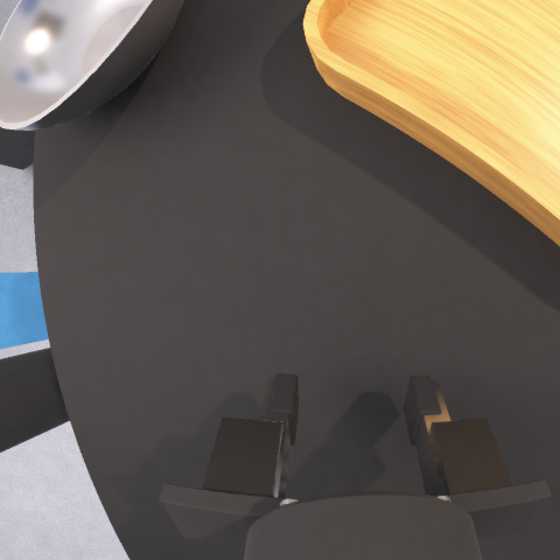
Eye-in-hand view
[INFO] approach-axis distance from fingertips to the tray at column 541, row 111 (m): 0.051
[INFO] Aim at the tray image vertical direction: up
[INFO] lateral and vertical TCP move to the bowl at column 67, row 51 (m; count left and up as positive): 0.177, 0.154
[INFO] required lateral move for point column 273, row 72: left
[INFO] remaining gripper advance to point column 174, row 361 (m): 0.028
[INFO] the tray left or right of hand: right
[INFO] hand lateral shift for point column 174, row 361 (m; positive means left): 0.082
